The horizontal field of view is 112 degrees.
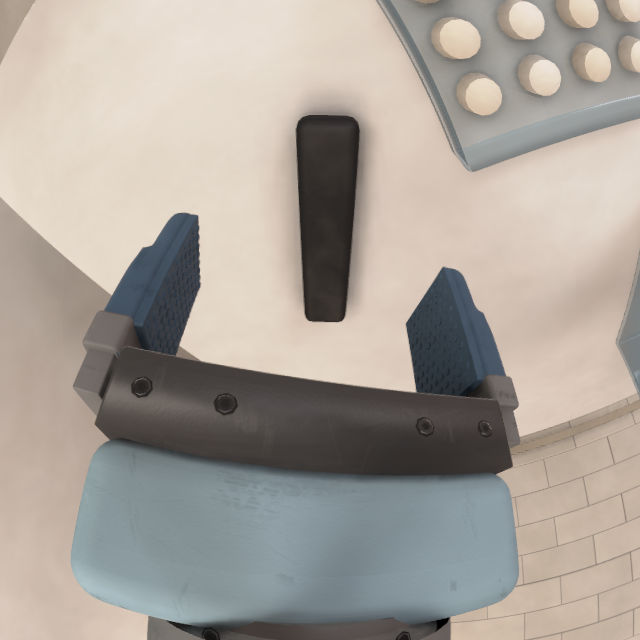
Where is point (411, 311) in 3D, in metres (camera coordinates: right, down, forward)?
(0.118, -0.011, 0.412)

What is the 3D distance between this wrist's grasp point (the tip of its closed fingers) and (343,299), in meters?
0.233

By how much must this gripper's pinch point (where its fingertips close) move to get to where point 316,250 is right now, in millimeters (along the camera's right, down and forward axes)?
(-2, -48, 177)

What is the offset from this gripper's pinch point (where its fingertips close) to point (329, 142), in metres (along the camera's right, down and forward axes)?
(0.009, -0.117, 0.094)

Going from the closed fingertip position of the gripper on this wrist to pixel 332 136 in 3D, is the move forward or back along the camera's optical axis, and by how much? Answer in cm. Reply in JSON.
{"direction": "forward", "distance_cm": 9.0}

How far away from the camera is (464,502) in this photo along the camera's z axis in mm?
57

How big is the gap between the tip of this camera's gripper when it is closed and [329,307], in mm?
240

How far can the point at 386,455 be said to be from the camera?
0.203 ft

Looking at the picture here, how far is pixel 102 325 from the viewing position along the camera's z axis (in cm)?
6.9

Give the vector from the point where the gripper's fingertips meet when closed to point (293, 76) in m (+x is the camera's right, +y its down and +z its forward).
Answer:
(-0.019, -0.170, 0.074)

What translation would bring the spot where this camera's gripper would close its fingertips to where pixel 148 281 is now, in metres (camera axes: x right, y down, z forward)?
(-0.047, 0.007, -0.047)

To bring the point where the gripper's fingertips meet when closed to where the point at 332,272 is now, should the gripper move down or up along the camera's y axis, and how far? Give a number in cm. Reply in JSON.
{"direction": "up", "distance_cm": 3.0}

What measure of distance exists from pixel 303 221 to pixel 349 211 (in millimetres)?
42

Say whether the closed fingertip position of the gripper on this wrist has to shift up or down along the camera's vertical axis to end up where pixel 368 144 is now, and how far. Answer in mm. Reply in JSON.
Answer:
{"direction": "up", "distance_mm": 131}

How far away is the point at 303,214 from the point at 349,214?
4.1cm

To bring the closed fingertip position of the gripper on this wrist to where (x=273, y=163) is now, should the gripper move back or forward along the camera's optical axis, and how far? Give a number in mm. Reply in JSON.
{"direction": "forward", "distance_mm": 136}

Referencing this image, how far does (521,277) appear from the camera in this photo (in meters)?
0.355

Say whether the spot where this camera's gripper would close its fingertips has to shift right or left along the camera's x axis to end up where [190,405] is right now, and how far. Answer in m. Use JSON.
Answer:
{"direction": "left", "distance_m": 0.024}

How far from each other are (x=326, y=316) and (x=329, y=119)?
222mm

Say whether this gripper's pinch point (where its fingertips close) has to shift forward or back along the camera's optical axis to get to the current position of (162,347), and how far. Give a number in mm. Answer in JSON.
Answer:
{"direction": "back", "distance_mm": 36}
